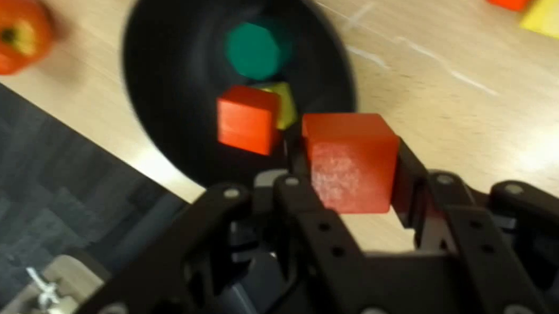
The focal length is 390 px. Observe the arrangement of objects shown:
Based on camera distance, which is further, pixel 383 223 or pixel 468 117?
pixel 383 223

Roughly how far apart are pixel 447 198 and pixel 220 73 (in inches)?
9.54

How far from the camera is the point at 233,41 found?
26.6 centimetres

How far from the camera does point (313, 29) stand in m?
0.280

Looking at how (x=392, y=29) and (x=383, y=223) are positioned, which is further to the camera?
(x=383, y=223)

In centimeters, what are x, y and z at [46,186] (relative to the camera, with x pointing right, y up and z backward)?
(-121.7, -15.2, -204.9)

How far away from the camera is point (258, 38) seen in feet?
0.852

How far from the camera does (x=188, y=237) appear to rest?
9.8 cm

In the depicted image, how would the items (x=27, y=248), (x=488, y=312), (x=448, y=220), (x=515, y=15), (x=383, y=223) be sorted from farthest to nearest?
(x=27, y=248)
(x=383, y=223)
(x=515, y=15)
(x=448, y=220)
(x=488, y=312)

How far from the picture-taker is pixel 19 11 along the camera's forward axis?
0.317 metres

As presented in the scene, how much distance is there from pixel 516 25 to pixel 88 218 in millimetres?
2210

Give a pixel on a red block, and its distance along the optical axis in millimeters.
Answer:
(247,120), 261 millimeters

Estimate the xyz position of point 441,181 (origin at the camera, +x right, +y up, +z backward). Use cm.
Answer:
(5.2, -0.8, -12.6)

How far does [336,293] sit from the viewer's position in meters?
0.072

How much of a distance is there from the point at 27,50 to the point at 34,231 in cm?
241.2

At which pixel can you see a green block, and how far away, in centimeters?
[253,50], 26.5 centimeters

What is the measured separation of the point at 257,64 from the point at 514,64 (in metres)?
0.170

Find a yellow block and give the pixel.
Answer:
[286, 105]

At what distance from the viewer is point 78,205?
204.2 cm

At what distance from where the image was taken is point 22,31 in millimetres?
322
